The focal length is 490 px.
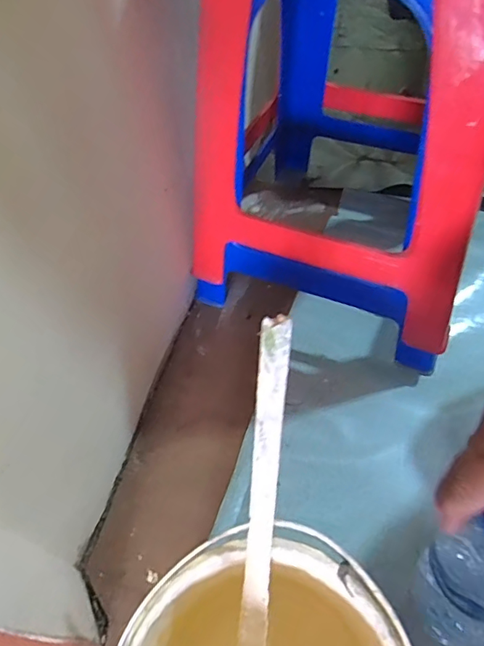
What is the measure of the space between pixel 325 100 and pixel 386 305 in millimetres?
377

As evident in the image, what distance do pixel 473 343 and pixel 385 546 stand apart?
0.281m

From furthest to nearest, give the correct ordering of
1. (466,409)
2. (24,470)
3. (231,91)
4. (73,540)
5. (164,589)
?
(466,409), (73,540), (231,91), (24,470), (164,589)

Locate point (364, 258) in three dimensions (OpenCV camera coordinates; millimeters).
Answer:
(132, -71, 509)

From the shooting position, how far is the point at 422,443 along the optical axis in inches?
22.11

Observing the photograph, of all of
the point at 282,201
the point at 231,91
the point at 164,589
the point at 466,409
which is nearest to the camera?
the point at 164,589

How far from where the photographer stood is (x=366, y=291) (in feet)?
1.787

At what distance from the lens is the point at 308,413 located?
23.47 inches

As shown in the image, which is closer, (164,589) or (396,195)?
(164,589)

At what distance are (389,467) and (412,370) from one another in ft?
0.415

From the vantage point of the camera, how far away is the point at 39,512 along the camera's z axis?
43.5cm

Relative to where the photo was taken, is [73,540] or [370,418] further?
[370,418]

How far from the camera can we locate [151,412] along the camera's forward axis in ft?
1.990

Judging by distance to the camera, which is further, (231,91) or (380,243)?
(380,243)

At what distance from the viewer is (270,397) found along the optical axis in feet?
0.893

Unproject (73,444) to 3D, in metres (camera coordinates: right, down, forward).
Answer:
(-0.161, 0.115, 0.486)

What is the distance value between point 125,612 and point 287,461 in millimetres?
214

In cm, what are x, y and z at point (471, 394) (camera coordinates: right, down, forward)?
(27.9, 8.3, 58.4)

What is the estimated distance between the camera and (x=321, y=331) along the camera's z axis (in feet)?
2.158

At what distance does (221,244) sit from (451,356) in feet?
1.072

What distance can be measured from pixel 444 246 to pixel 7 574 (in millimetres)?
472

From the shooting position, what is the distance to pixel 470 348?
625mm

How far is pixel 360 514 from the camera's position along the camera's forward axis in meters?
0.526
